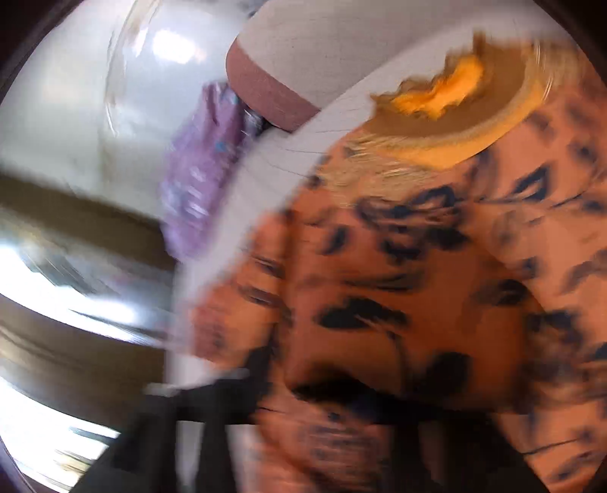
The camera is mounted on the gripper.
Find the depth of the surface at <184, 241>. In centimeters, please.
44 centimeters.
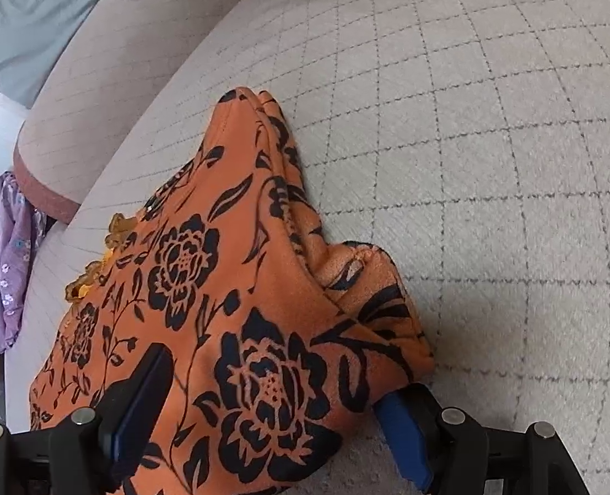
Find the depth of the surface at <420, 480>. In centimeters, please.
7 centimeters.
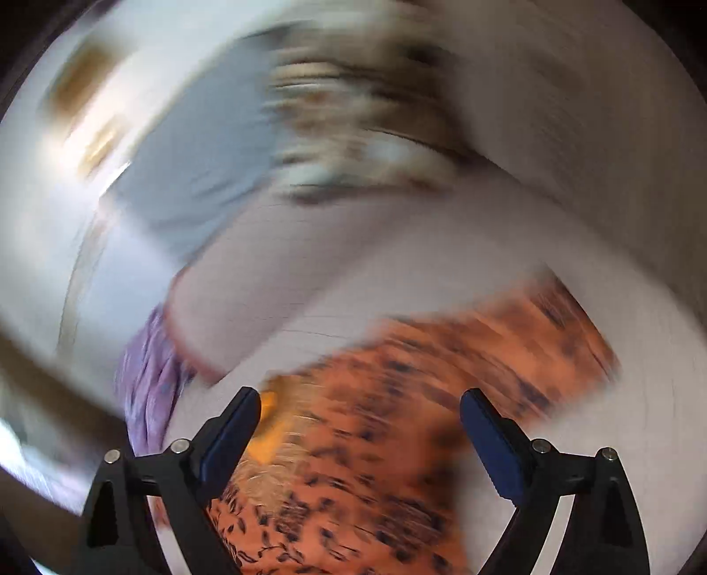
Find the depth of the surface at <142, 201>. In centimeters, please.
49 centimeters.
